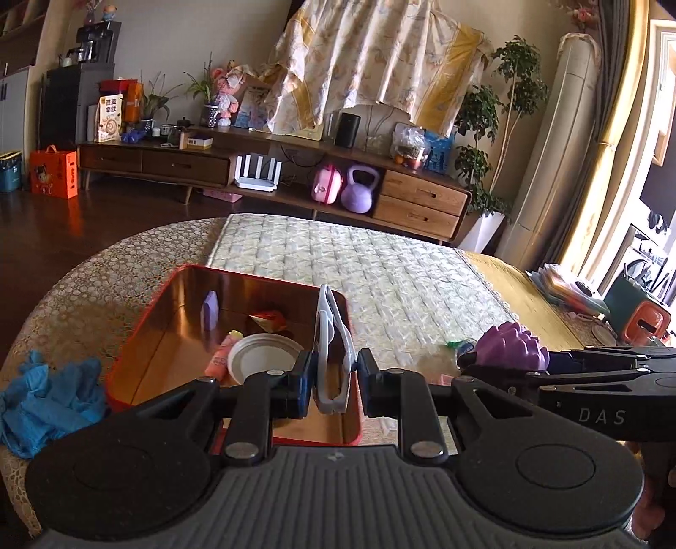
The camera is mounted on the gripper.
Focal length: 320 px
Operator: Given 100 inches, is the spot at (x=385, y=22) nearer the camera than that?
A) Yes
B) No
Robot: A
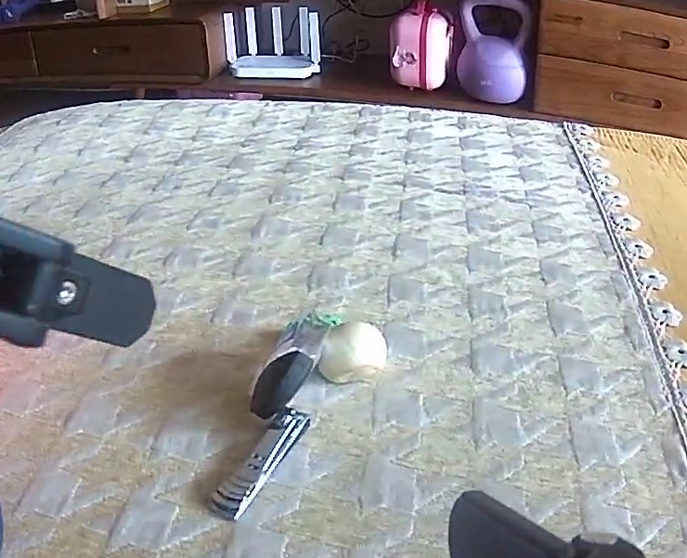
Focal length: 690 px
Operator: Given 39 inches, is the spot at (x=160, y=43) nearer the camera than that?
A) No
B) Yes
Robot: A
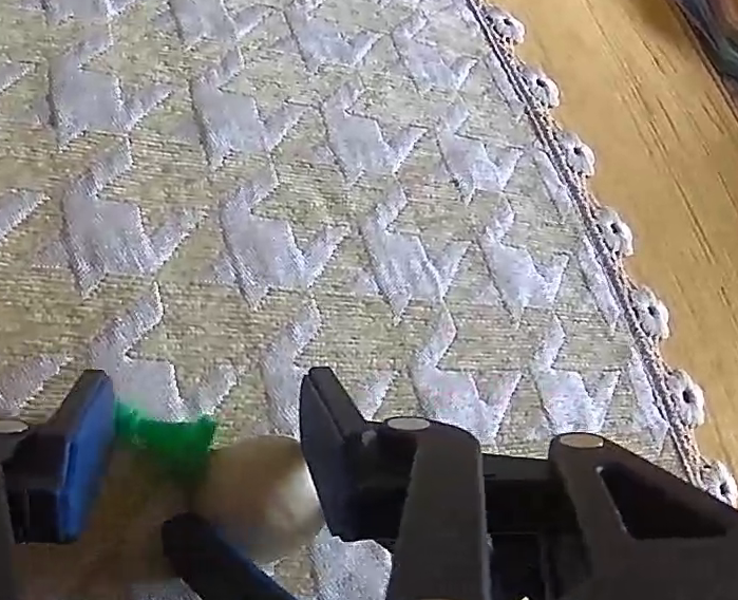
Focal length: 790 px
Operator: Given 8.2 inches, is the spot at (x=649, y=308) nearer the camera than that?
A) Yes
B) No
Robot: B
